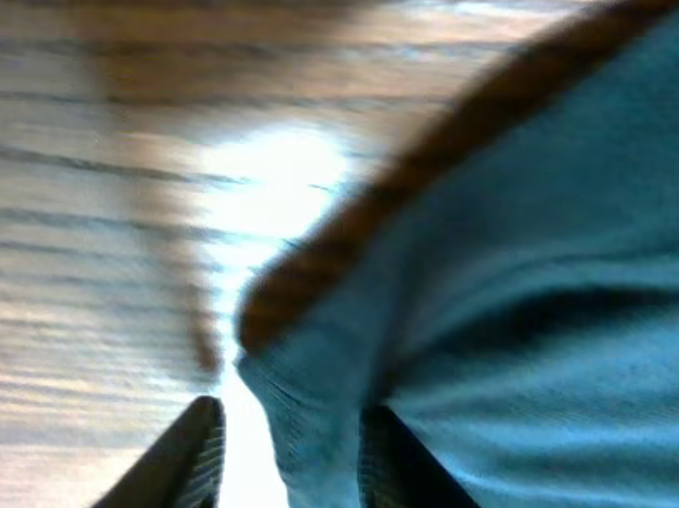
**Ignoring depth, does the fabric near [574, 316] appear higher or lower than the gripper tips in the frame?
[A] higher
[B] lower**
[A]

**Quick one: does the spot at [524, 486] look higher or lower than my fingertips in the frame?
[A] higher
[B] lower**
[B]

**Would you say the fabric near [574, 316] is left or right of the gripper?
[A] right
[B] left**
[A]

